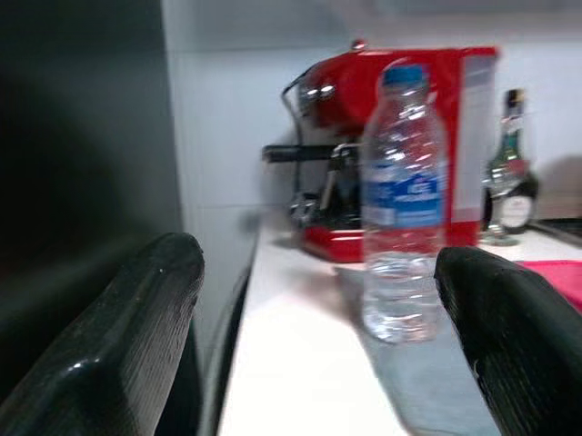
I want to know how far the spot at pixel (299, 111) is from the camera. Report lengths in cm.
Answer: Roughly 54.1 cm.
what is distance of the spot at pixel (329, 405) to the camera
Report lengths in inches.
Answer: Roughly 9.0 in.
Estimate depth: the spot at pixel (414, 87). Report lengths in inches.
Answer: Roughly 10.4 in.
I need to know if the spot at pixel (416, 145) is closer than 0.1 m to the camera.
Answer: No.
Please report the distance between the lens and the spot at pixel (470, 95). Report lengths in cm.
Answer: Roughly 45.9 cm.
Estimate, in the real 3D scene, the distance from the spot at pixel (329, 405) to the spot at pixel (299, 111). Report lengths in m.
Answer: Roughly 0.415 m.
